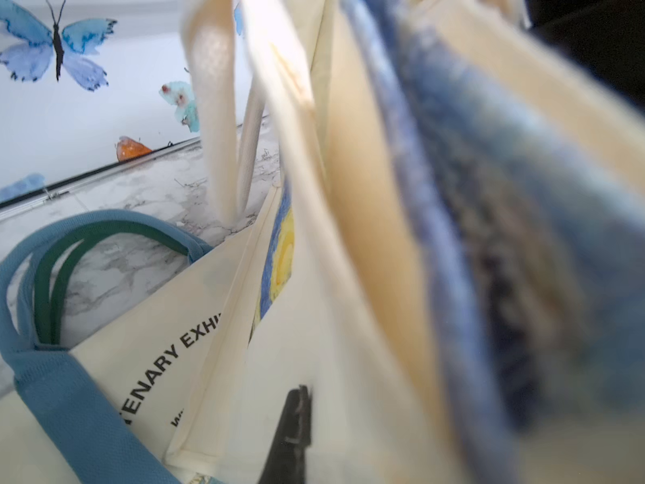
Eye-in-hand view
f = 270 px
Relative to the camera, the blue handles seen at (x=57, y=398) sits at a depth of 20.4 centimeters.
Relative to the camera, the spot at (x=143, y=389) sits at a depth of 23.2 centimeters.
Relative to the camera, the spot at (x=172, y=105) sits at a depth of 47.1 centimeters.
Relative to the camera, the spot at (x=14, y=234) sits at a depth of 31.9 centimeters.
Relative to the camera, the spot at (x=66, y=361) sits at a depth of 21.8 centimeters.
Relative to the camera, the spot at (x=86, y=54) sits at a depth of 35.2 centimeters.
